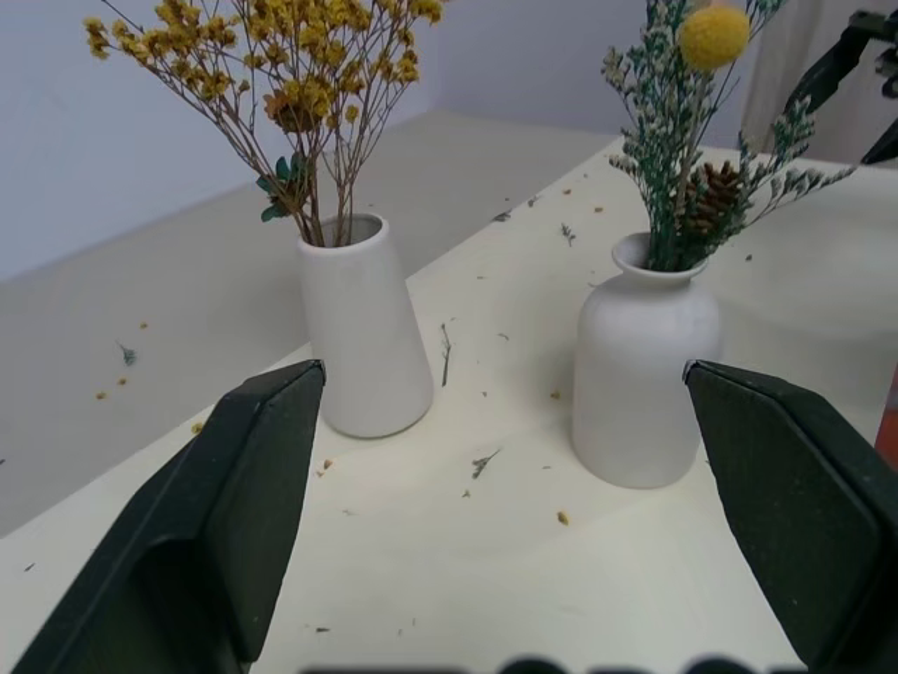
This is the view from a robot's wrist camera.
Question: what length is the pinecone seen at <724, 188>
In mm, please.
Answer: 30

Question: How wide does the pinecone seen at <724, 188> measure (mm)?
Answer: 21

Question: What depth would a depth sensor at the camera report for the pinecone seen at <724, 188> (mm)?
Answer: 246

